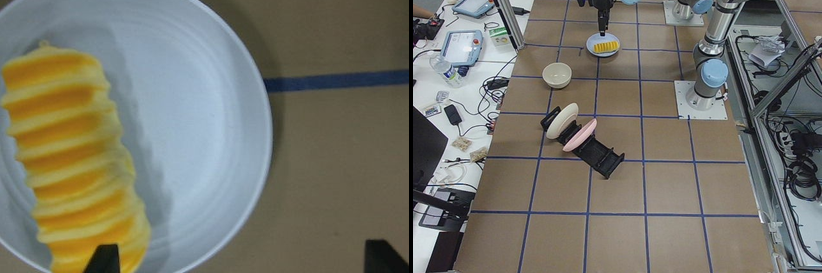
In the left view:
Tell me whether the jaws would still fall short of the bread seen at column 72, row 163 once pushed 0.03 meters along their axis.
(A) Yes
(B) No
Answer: (A) Yes
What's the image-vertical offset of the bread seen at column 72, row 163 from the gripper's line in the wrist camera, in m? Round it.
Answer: up: 0.02 meters
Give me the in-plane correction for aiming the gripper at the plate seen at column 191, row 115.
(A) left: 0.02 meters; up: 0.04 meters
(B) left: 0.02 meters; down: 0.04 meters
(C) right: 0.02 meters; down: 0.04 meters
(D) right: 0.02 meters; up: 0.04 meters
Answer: (A) left: 0.02 meters; up: 0.04 meters
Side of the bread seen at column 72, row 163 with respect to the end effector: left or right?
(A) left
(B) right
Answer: (A) left
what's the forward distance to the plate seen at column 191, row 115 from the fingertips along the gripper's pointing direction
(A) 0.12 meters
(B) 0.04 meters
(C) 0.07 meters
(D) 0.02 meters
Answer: (A) 0.12 meters
